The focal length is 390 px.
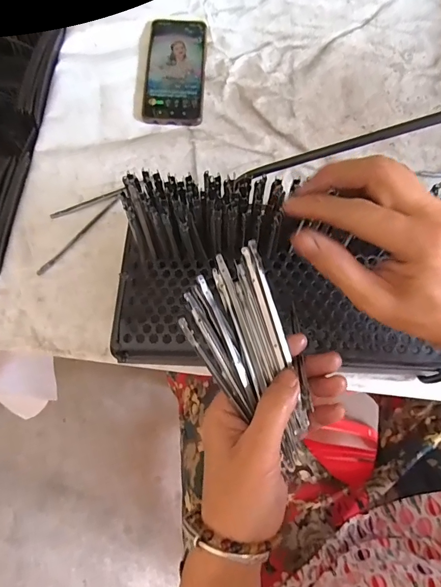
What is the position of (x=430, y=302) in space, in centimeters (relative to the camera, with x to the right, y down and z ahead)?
(11.8, 0.5, 22.1)

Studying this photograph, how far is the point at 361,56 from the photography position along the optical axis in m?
0.52

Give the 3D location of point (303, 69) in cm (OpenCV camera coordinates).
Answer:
(11.3, -30.7, 53.5)

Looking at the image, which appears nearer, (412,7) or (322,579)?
(322,579)

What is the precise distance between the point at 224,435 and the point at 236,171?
12.85 inches

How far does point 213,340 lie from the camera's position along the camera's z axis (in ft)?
0.86

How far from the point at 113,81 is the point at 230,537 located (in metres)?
0.54

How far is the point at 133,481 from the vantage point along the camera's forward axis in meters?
0.95

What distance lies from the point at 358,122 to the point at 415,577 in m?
0.49

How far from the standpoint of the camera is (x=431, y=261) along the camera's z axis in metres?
0.21

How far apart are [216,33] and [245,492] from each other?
577 mm

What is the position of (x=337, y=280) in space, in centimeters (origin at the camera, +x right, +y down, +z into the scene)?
(7.0, -0.8, 23.3)

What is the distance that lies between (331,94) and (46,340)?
0.47 metres

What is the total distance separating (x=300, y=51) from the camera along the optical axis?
538 millimetres

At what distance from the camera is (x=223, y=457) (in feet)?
0.81

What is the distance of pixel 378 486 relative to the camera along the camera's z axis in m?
0.43

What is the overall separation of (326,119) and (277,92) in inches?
2.86

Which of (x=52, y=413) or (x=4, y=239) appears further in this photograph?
(x=52, y=413)

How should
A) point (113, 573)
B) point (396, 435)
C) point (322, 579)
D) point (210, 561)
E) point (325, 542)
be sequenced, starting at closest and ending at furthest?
point (210, 561) < point (322, 579) < point (325, 542) < point (396, 435) < point (113, 573)

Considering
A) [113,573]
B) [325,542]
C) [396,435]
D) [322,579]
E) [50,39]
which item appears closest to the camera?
[322,579]

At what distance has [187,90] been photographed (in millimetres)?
505

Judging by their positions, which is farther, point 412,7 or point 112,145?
point 412,7

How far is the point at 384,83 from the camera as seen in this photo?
0.52m
